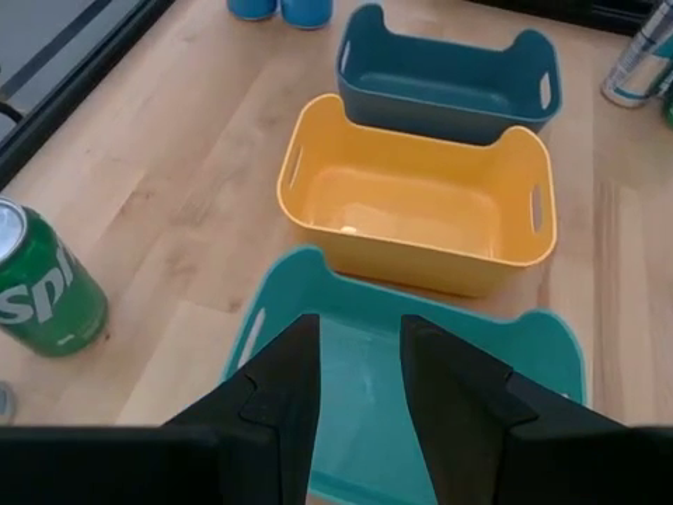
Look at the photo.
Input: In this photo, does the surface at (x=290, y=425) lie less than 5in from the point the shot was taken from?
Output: yes
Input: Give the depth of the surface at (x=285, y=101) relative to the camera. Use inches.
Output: around 20.0in
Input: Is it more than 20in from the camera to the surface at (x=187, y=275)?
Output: no
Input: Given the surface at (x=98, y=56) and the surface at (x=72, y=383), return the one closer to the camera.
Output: the surface at (x=72, y=383)
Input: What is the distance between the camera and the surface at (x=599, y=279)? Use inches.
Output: around 16.2in
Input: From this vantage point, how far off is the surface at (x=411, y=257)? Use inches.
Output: around 13.0in
